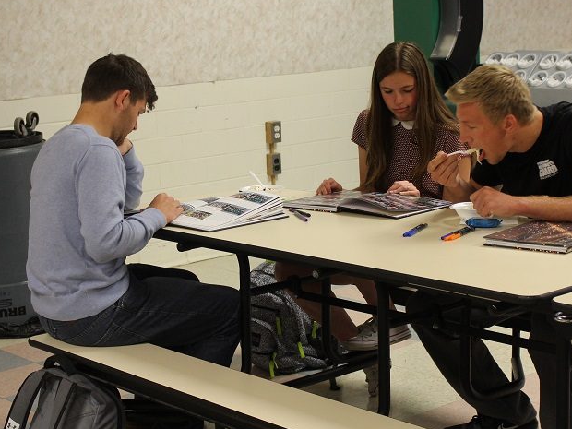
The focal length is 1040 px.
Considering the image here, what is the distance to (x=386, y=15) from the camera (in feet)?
23.2

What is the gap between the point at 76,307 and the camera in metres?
3.07

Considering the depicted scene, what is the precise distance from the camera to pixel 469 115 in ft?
10.2

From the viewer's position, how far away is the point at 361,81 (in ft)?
22.8

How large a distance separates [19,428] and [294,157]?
3874mm

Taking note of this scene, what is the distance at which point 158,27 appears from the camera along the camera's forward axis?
5.95 meters

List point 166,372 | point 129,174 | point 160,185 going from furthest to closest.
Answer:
point 160,185
point 129,174
point 166,372

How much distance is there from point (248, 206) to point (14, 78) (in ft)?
7.79

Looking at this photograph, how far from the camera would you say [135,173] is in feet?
12.1

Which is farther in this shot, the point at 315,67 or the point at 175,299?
the point at 315,67

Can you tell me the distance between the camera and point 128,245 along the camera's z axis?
9.89 feet

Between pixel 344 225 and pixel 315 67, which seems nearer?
pixel 344 225

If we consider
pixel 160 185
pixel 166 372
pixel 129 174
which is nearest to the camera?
pixel 166 372

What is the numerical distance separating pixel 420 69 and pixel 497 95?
0.71 meters

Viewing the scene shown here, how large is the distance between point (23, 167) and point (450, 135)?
216cm

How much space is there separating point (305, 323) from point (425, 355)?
633 millimetres

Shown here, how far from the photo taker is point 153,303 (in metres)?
3.18

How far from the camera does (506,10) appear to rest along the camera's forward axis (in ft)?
26.2

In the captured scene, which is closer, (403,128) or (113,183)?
(113,183)

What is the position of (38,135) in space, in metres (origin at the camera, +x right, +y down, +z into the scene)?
(-1.21, -0.39, 5.08)

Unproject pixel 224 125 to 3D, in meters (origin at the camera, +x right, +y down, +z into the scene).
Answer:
(-0.37, -0.54, 6.30)

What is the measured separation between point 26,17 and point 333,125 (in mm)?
2227

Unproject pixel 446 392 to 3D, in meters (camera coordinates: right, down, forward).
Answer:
(0.61, 0.67, 3.94)
